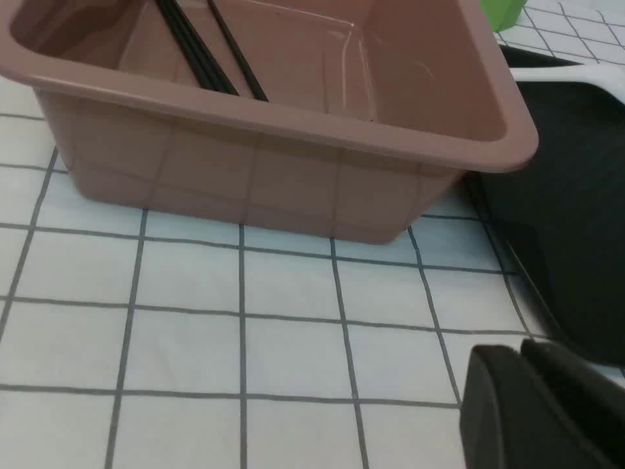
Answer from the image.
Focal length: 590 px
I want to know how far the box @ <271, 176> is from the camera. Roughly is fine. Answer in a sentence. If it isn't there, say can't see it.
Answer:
I'd estimate 10 inches.
